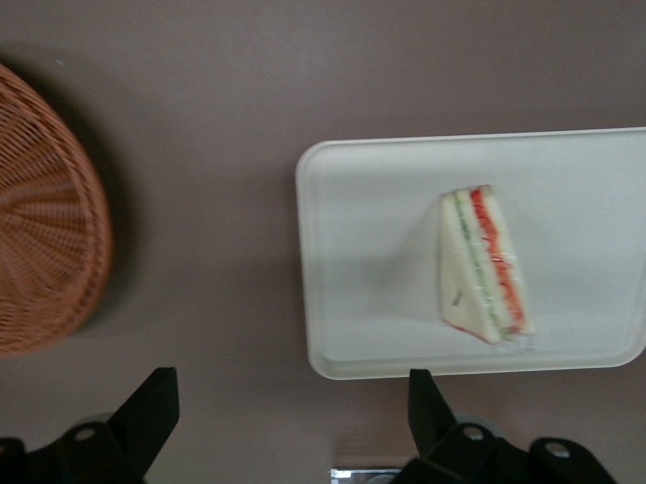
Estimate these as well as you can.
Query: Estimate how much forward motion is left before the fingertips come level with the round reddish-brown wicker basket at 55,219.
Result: 22.5 cm
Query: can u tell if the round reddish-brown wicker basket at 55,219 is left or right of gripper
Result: left
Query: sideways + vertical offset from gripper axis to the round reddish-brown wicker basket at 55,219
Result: 24.9 cm to the left; 4.3 cm up
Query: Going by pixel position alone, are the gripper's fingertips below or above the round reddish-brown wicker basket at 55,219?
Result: below
